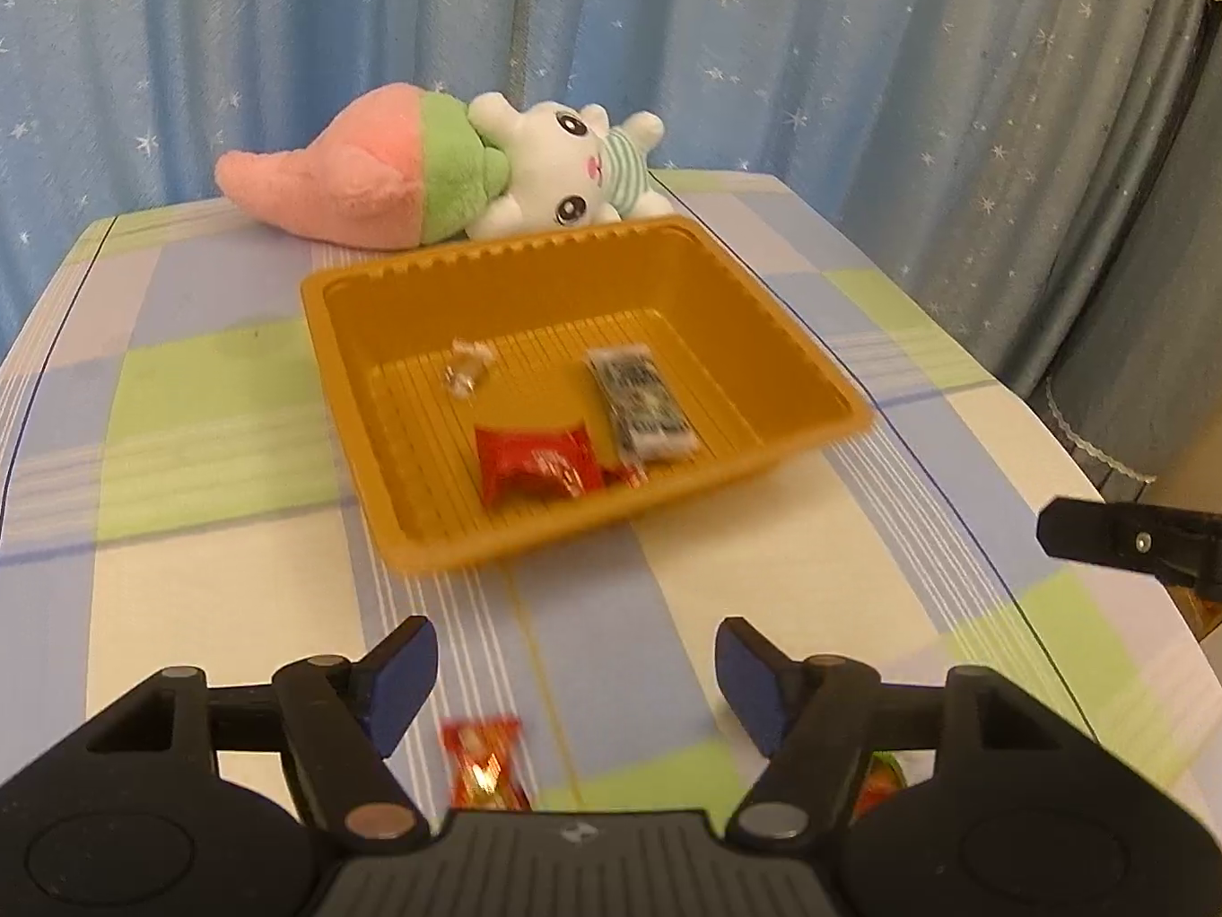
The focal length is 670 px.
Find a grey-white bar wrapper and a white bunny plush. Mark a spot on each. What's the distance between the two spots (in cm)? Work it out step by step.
Grey-white bar wrapper: pixel (641, 402), depth: about 39.1 cm
White bunny plush: pixel (569, 169), depth: about 50.3 cm
Gap across the image: about 20.7 cm
Depth gap = 50.3 - 39.1 = 11.2 cm
Straight-line distance = sqrt(gap across the image^2 + depth gap^2) = sqrt(20.7^2 + 11.2^2) = 23.5 cm
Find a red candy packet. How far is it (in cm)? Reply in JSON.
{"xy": [488, 765], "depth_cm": 25.0}
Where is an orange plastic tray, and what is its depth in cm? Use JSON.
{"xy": [784, 321], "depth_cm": 39.7}
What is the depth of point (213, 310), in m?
0.450
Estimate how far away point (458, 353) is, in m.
0.424
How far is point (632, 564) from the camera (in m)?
0.345
